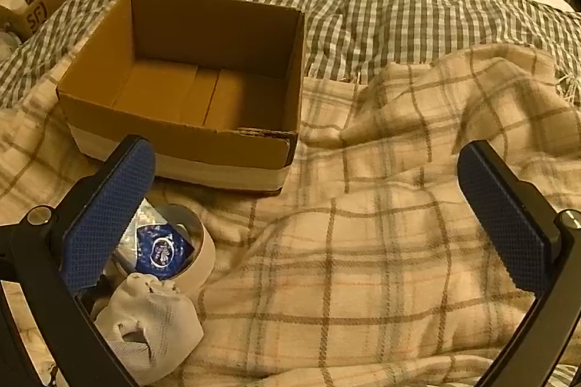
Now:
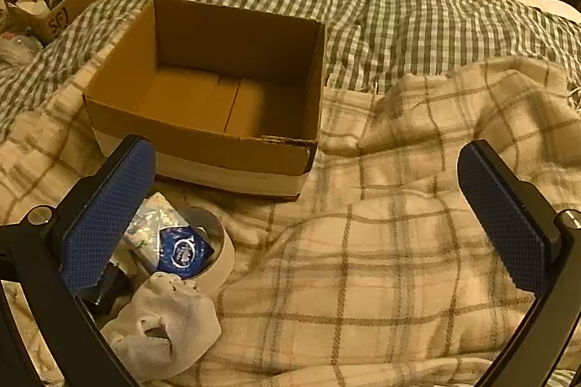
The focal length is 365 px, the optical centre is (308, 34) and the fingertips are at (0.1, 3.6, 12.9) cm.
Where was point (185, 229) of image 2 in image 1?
[163, 226]
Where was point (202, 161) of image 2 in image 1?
[180, 156]
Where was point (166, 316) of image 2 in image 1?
[144, 320]
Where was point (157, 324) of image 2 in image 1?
[134, 327]
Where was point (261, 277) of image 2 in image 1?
[242, 276]
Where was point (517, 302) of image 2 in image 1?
[510, 297]
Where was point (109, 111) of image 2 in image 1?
[84, 106]
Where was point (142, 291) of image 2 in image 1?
[118, 293]
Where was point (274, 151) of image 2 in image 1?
[252, 144]
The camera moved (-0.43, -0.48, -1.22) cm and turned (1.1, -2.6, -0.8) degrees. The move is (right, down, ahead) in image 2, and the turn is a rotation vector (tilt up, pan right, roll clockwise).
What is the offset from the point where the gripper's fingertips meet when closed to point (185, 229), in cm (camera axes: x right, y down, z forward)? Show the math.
Match in image 1: (163, 226)
Lens distortion: too large to triangulate
Depth ≈ 26.0 cm
Right of the camera ≈ -10.3 cm
Down from the camera ≈ 16.3 cm
From the fingertips = (right, down, depth) - fingertips = (-10.3, 16.3, 26.0) - (0.1, 3.6, 12.9) = (-10.4, 12.7, 13.1) cm
Between the fingers? no
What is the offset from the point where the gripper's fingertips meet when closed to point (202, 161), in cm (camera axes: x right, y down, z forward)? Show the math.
Match in image 1: (180, 156)
Lens distortion: too large to triangulate
Depth ≈ 30.2 cm
Right of the camera ≈ -9.5 cm
Down from the camera ≈ 11.4 cm
From the fingertips = (right, down, depth) - fingertips = (-9.5, 11.4, 30.2) - (0.1, 3.6, 12.9) = (-9.6, 7.8, 17.3) cm
Between the fingers? no
